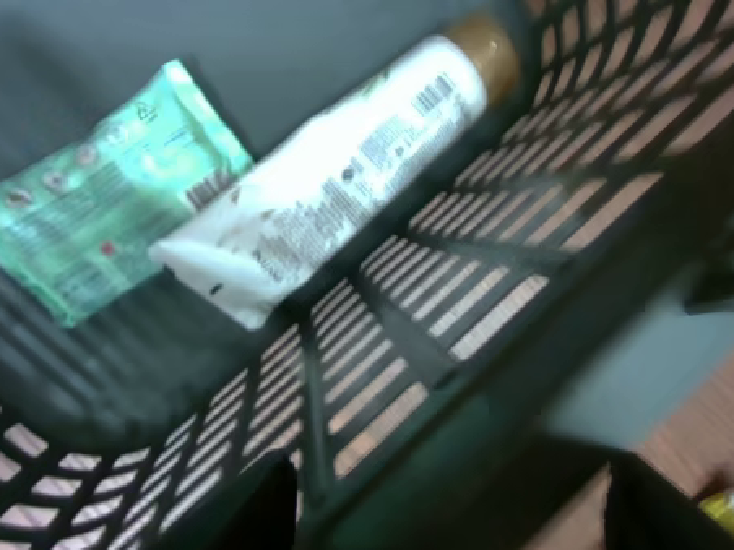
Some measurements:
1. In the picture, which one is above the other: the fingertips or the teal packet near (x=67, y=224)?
the teal packet near (x=67, y=224)
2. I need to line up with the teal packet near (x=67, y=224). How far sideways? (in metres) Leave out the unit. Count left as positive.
+0.185
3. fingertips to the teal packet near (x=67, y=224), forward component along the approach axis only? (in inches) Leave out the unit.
7.0
